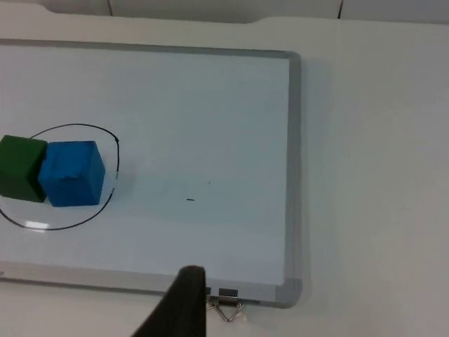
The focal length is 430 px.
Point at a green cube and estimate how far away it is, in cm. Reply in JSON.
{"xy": [22, 154], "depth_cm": 44.2}
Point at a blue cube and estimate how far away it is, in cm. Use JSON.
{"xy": [71, 178], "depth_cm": 42.1}
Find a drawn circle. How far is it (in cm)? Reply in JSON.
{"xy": [33, 228], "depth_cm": 44.5}
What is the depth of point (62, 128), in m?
0.540
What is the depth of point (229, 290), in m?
0.394
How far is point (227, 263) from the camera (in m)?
0.414
